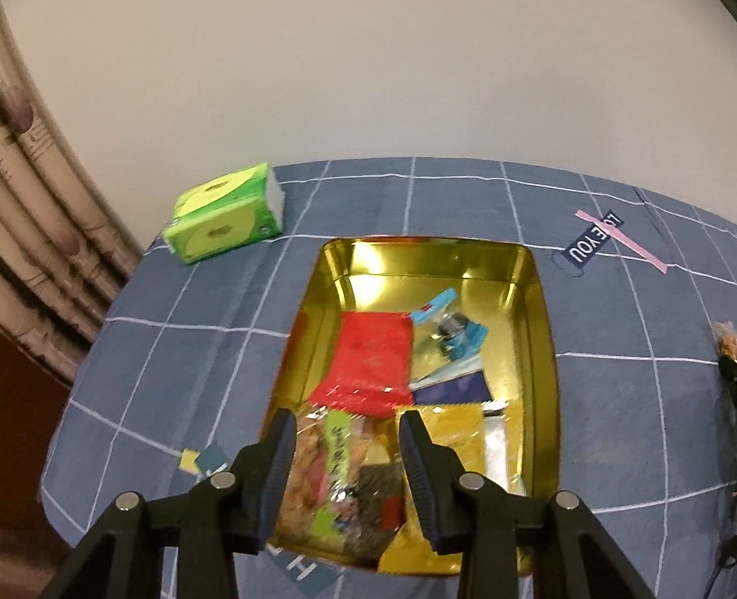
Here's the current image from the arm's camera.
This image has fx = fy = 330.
The range from the camera to the gold tin @ (x=545, y=334) is 201 millimeters.
Along the optical axis, the dark blue pack @ (x=451, y=388) lies beyond the green label @ (x=330, y=468) by 28 millimeters.
Measured from the camera, the blue candy @ (x=451, y=324) is 235 millimeters away.
The blue candy @ (x=451, y=324) and the dark blue pack @ (x=451, y=388) sit about 55 millimeters from each other.
For the blue checked cloth @ (x=191, y=346) versus the green tissue pack @ (x=224, y=220), the deeper object is the green tissue pack.
